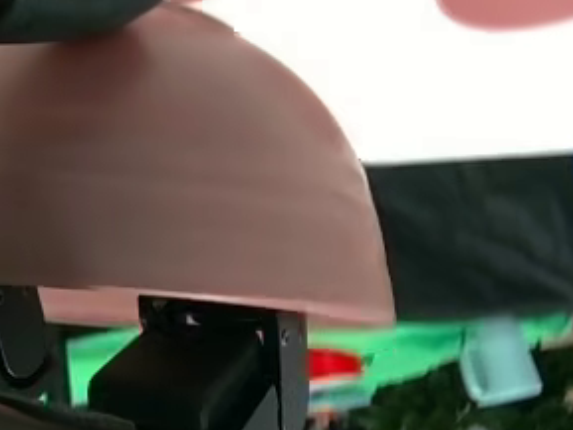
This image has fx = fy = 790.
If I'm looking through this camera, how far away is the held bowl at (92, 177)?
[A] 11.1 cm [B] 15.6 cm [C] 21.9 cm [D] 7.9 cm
A
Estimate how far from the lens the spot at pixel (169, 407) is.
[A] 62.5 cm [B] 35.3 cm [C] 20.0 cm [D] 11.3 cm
D
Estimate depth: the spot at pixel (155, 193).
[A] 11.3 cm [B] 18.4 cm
A
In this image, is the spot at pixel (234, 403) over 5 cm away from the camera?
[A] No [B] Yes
B
